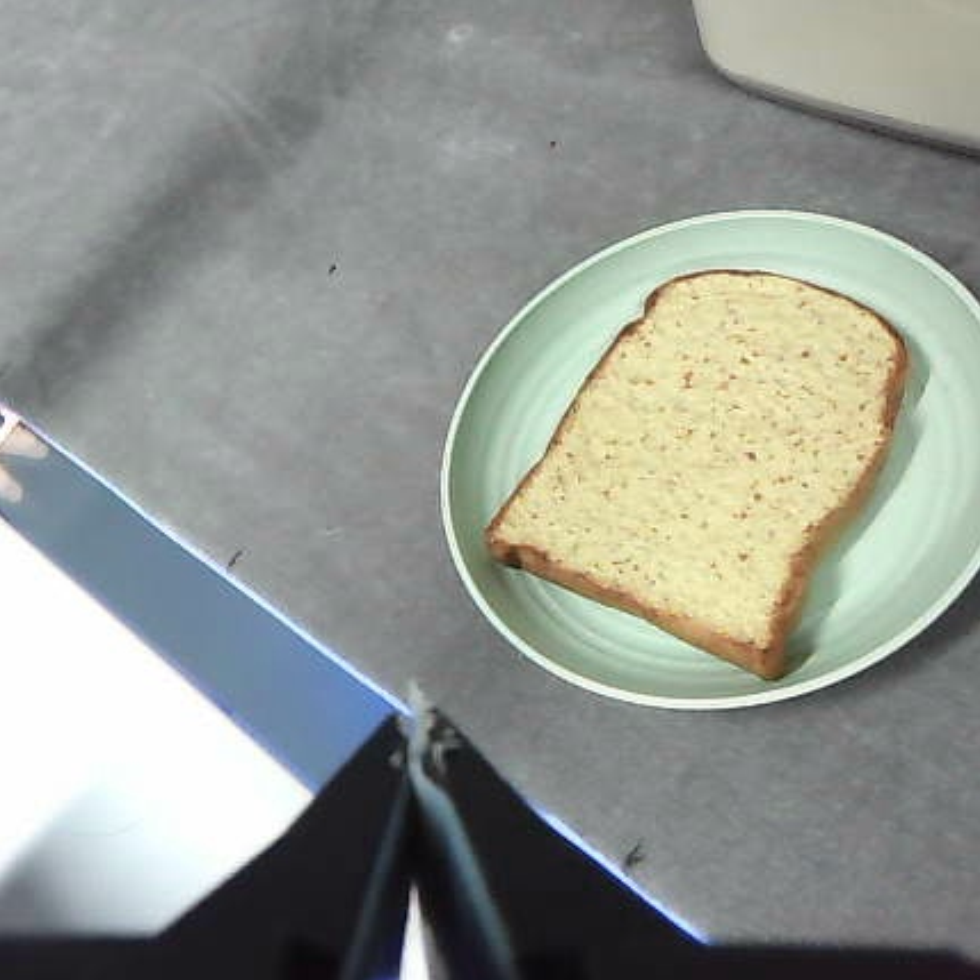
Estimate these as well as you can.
Which side of the pale green plate at 926,533 do I nudge, left or right, so it ends up closer to the middle of the image?
Right
Which border of the image, left or right, is nearer to the pale green plate at 926,533?
Right
